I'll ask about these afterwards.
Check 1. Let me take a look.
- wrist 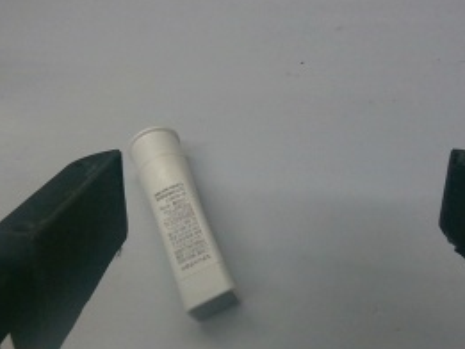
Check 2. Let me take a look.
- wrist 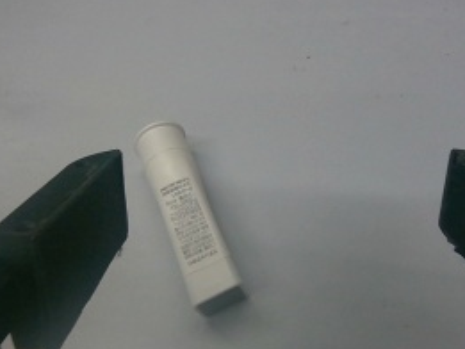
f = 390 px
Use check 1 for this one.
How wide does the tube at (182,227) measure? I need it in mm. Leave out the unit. 19
